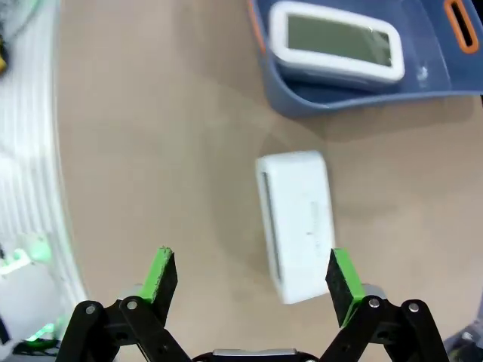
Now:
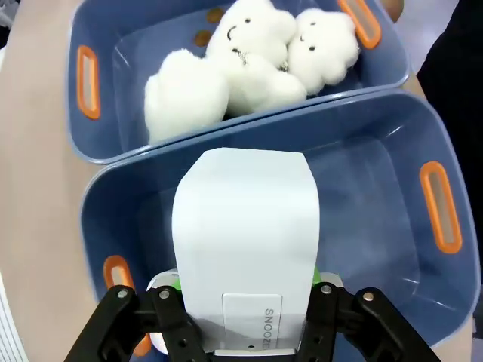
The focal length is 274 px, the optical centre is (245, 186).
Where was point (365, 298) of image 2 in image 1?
on the gripper
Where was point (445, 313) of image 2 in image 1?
[473, 86]
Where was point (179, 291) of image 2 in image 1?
on the gripper
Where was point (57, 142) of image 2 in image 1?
out of view
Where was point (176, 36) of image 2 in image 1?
out of view
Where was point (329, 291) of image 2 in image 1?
on the gripper
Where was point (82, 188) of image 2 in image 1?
out of view
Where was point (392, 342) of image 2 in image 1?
on the gripper
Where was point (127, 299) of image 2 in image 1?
on the gripper
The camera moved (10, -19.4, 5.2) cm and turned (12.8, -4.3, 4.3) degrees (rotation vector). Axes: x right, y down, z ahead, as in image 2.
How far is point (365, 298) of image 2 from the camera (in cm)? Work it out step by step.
Match in image 1: it moves with the camera, so can't triangulate
Estimated depth ≈ 9.7 cm
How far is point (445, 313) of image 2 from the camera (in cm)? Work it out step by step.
Match in image 1: (473, 86)
Lens distortion: too large to triangulate
Estimated depth ≈ 17.0 cm
